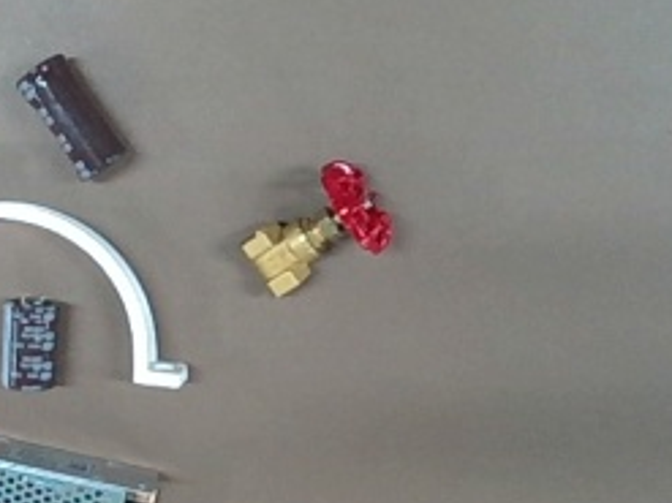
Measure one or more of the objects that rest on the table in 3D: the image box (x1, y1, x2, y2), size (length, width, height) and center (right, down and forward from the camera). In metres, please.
black cylindrical capacitor: [16, 54, 128, 179], [0.062, 0.029, 0.024], [-0.135, -0.070, 0.544] m
brass valve: [242, 160, 392, 296], [0.070, 0.047, 0.047], [-0.013, -0.011, 0.552] m

